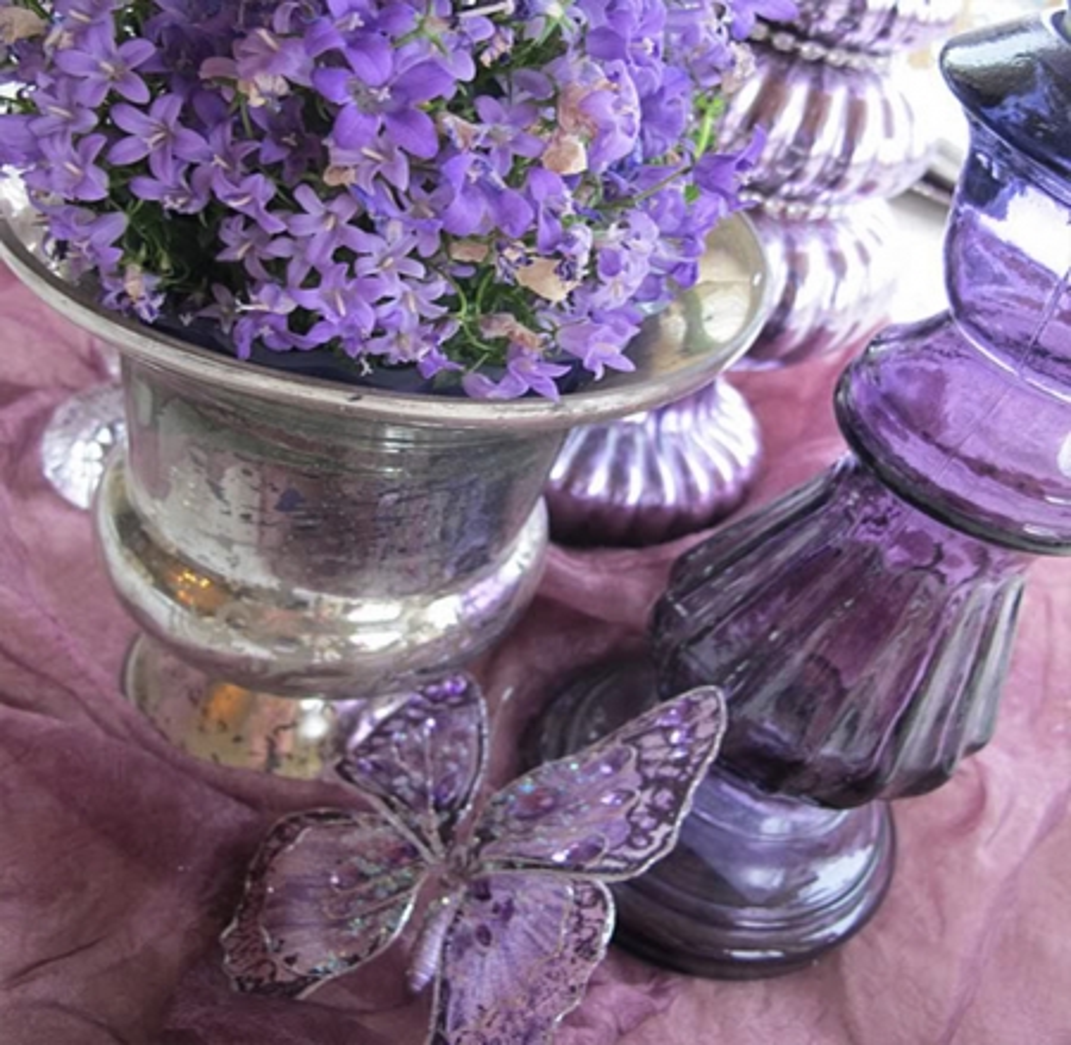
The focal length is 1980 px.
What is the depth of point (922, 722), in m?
0.46
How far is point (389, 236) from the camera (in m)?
0.37
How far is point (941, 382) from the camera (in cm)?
43.8
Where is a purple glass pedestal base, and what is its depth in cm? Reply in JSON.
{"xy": [734, 858], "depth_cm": 48.2}
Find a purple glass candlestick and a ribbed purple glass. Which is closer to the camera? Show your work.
Purple glass candlestick: pixel (805, 248), depth: about 58.0 cm
Ribbed purple glass: pixel (843, 641), depth: about 45.4 cm
Compare the depths: 45.4 < 58.0
Closer to the camera: ribbed purple glass
